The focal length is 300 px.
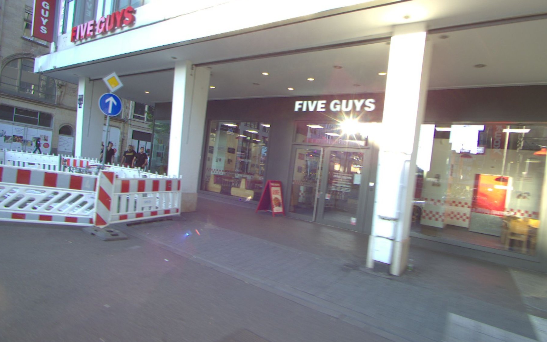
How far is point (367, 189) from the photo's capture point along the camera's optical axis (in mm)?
8892

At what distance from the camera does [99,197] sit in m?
5.63

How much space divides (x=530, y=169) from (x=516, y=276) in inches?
249

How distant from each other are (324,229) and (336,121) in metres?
3.34

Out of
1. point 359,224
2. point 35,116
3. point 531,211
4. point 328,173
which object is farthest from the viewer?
point 35,116

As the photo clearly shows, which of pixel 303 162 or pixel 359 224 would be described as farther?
pixel 303 162

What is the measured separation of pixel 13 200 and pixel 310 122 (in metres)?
8.56

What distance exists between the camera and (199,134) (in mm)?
8884

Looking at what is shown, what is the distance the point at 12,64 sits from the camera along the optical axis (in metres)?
28.2

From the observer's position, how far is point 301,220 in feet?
32.4

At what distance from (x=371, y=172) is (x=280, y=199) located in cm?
320

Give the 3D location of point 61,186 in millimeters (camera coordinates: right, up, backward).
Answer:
(-3879, -272, -5495)

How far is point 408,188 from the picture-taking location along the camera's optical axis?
205 inches

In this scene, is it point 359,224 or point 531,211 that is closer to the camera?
point 359,224

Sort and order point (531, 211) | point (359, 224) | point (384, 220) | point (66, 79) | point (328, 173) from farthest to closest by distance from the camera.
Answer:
point (66, 79) → point (531, 211) → point (328, 173) → point (359, 224) → point (384, 220)

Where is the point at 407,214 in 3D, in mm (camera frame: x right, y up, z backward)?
(2421, -757, -5351)

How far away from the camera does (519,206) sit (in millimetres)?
10578

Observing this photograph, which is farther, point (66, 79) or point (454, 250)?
point (66, 79)

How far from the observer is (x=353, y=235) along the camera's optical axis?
8347 mm

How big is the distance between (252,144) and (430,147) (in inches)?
485

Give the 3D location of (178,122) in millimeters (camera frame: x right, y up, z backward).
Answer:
(-2681, 1318, -8471)

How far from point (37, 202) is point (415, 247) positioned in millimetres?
9848

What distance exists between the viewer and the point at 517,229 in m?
7.56
